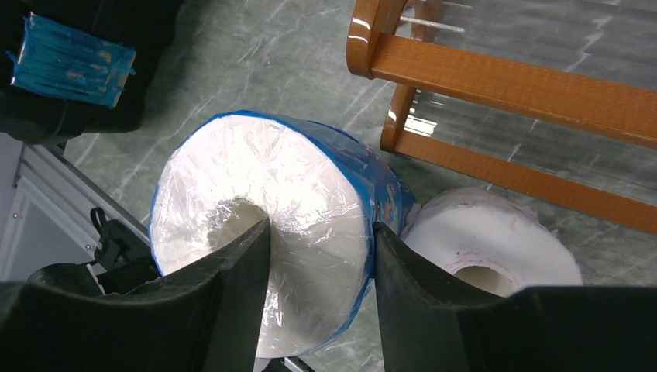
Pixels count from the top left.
Of the spot at 471,99 and the spot at 249,347, the camera is closer to the spot at 249,347.
From where the picture was taken, the spot at 86,259 is about 488 mm away.
The distance between the lens and the spot at 533,164 is 285 mm.
